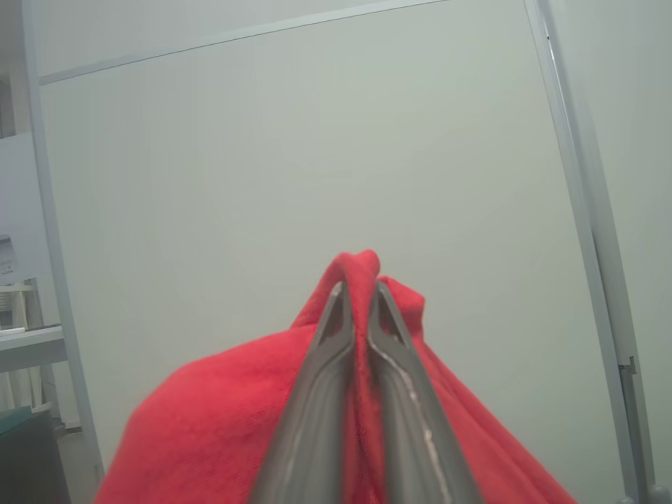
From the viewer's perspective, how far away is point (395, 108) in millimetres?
607

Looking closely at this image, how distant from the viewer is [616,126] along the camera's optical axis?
0.585 m

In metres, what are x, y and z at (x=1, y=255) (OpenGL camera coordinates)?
(-0.712, -0.008, -0.763)

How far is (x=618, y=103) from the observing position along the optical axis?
1.922 feet

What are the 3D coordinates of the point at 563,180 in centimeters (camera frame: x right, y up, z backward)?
(41.1, 12.9, -58.8)

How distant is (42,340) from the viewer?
2.108 ft

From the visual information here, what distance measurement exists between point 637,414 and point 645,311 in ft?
0.636

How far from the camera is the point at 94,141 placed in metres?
0.629

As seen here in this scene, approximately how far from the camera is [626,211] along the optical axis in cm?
58.3

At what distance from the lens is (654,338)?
1.860 ft

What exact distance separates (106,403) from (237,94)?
1.918 ft

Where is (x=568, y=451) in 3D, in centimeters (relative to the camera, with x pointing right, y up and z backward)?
(42.3, -36.5, -56.6)

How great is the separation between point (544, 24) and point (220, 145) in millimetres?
617

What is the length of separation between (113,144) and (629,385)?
40.36 inches

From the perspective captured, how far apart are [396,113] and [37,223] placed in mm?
775

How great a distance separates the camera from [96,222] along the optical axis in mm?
623

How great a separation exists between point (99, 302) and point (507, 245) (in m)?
0.719

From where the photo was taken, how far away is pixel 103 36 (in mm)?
641
